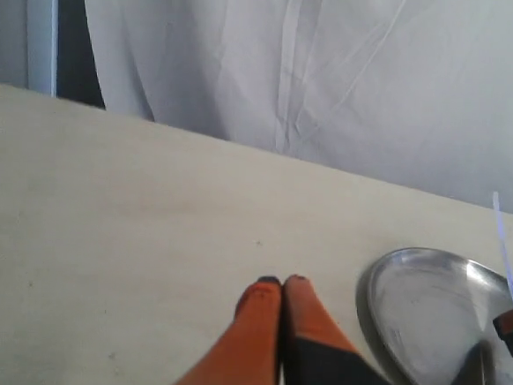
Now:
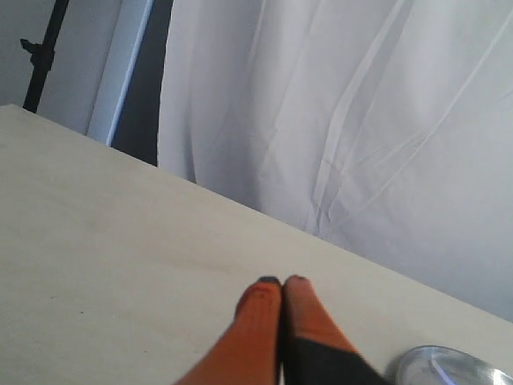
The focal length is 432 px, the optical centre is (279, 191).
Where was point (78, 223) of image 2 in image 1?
[20, 191]
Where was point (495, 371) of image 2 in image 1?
[468, 261]
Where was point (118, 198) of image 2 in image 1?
[61, 154]
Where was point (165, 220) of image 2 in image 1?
[116, 169]
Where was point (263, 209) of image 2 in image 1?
[227, 133]
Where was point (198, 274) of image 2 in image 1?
[159, 222]
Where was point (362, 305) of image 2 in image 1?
[334, 219]
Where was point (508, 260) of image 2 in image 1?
[481, 145]
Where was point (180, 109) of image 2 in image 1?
[116, 37]
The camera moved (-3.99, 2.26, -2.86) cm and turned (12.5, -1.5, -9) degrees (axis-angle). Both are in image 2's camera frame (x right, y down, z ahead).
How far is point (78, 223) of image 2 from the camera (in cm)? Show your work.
In image 1: (20, 191)
Lens distortion: small
With the camera's turn undone = (20, 191) rotated by (-12.5, 1.5, 9) degrees = (28, 245)
Parallax in x = 28 − 78 = -50 px
Pixels from centre = 28 − 279 = -251 px
Depth = (focal length × move right − pixels from centre × move ahead) ÷ parallax = (432 × (-3.99) − (-251) × (-2.86)) ÷ (-50) = (-1723.68 − 717.86) ÷ (-50) = -2441.54 ÷ (-50) = 48.8 cm
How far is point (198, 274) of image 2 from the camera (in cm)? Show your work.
In image 1: (159, 222)
Lens distortion: small
With the camera's turn undone = (159, 222) rotated by (-12.5, 1.5, 9) degrees = (156, 300)
Parallax in x = 156 − 198 = -42 px
Pixels from centre = 156 − 279 = -123 px
Depth = (focal length × move right − pixels from centre × move ahead) ÷ parallax = (432 × (-3.99) − (-123) × (-2.86)) ÷ (-42) = (-1723.68 − 351.78) ÷ (-42) = -2075.46 ÷ (-42) = 49.4 cm
